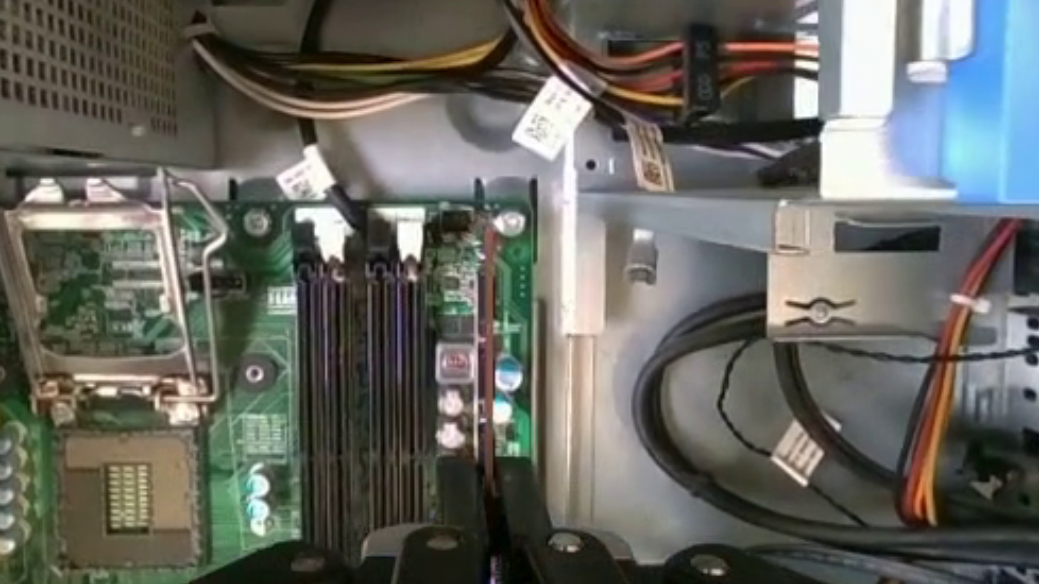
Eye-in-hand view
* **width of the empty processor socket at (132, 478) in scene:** 3.9 cm.
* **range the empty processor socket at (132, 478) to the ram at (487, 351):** 11.0 cm.
